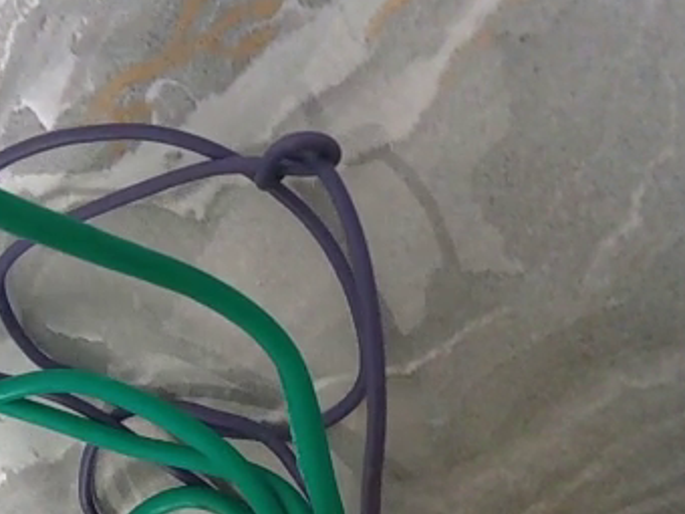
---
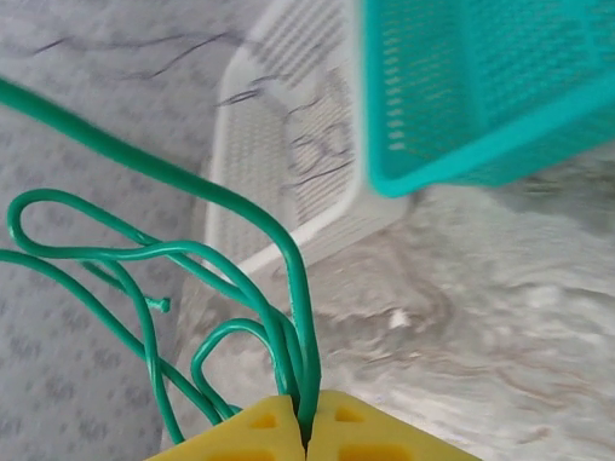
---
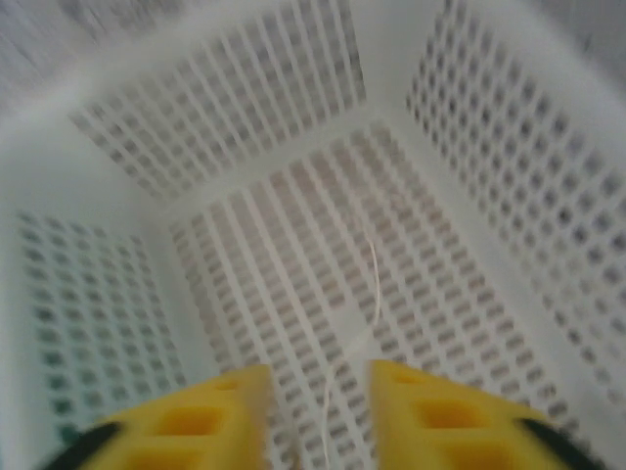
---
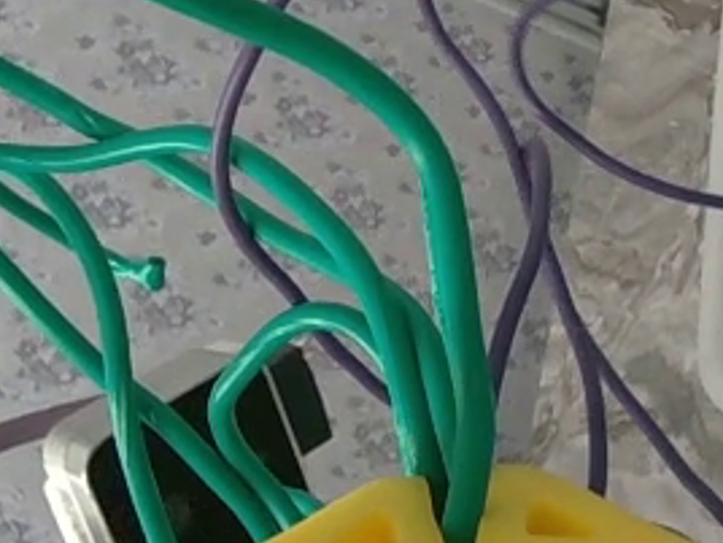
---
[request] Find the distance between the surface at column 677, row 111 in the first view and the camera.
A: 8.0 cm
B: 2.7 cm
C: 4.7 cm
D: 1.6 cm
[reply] A
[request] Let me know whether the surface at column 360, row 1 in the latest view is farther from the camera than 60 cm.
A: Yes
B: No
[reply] A
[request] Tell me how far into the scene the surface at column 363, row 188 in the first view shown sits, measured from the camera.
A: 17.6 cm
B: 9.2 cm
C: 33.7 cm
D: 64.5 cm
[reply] B
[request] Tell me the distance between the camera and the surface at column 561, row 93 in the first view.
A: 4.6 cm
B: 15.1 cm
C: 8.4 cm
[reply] C
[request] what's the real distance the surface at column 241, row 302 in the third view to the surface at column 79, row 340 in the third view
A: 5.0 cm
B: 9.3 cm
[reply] B
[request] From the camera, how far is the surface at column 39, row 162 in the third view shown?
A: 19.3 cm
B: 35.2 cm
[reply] A
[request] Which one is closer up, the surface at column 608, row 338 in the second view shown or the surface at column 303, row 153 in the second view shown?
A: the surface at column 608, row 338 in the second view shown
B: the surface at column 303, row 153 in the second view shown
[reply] A
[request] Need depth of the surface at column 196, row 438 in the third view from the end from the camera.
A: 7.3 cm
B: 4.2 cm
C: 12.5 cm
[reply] A
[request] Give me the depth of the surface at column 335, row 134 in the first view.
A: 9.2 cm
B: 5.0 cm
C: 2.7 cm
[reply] A
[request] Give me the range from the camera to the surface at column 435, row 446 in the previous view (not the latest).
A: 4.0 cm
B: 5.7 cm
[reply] B
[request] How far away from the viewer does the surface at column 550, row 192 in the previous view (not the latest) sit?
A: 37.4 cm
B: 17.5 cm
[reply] B
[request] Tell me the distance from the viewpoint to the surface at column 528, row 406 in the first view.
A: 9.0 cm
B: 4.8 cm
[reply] A
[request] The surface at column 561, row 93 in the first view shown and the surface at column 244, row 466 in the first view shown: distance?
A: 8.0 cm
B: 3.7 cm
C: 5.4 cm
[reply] C
